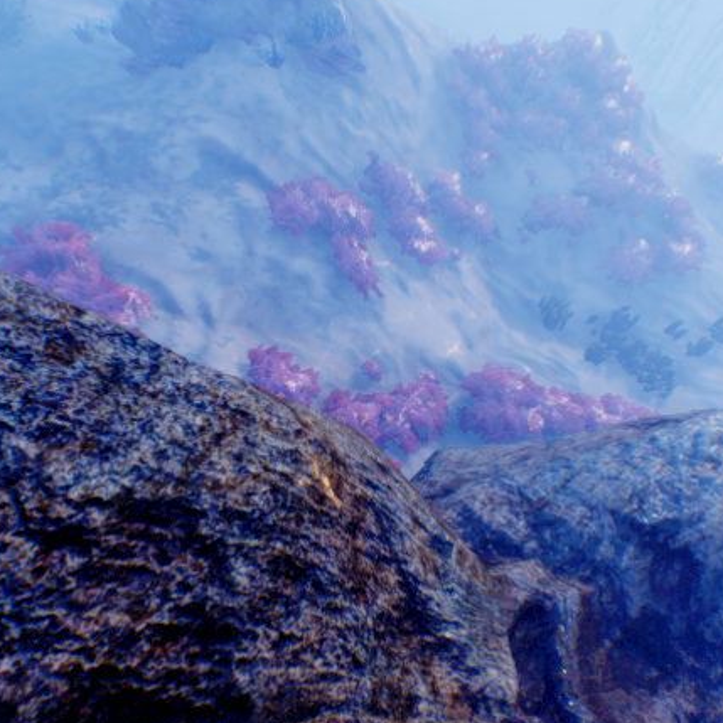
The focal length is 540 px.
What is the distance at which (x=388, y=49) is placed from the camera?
15.1 m

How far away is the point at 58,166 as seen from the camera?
12.0m

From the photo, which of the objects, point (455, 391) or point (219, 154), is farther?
point (219, 154)

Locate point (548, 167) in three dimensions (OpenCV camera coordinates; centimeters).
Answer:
(580, -597, 1684)

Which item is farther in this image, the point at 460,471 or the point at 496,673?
the point at 460,471

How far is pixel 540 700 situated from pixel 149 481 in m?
3.20

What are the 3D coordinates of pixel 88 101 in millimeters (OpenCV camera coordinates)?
(-6490, -6159, 13119)

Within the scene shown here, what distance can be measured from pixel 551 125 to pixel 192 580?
18.7 m

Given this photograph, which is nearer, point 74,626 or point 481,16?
point 74,626

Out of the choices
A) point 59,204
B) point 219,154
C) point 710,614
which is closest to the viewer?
point 710,614

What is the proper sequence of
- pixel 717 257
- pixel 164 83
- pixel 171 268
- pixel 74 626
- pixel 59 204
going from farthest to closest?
pixel 717 257 > pixel 164 83 > pixel 59 204 > pixel 171 268 > pixel 74 626

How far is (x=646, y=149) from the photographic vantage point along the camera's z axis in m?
18.9

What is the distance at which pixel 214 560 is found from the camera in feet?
5.46

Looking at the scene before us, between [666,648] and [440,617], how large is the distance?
3277mm

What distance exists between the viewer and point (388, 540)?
2.37 meters

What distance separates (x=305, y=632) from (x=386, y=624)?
46 cm

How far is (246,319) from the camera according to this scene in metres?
10.3

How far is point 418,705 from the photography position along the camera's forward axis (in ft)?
6.42

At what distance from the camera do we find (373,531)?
2.31 m

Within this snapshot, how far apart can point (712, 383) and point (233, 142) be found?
13.6 metres

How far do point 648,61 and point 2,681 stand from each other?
51.6 metres

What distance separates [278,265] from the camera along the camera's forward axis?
11064 mm

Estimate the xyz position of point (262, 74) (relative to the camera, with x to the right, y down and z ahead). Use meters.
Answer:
(-2.38, -6.87, 13.24)
